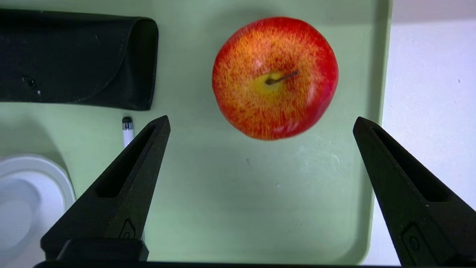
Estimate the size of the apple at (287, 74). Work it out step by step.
Physical size ~ 7.1 cm
Edge pixels: (216, 98), (335, 58)
Size in pixels = sqrt((335 - 216)**2 + (98 - 58)**2) = 126 px
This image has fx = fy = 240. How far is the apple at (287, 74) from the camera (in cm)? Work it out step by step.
Distance = focal length * physical size / size in pixels = 240 * 7.1 / 126 = 13.5 cm
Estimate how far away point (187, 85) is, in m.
0.204
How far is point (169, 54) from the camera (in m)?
0.199
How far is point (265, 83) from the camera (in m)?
0.140
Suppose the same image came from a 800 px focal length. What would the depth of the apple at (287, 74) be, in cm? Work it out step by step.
Distance = focal length * physical size / size in pixels = 800 * 7.1 / 126 = 45.1 cm
